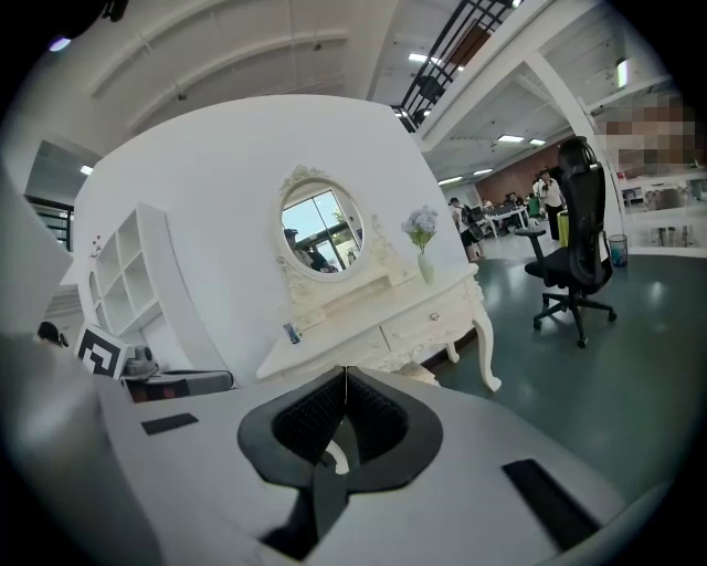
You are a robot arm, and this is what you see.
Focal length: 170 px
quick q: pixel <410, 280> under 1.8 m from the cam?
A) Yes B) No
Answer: A)
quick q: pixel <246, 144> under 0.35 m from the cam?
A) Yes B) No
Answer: B)
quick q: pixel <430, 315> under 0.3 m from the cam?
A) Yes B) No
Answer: B)
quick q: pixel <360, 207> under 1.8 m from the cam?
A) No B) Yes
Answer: B)
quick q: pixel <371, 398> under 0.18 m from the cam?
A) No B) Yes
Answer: B)
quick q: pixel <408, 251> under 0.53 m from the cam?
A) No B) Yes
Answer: A)
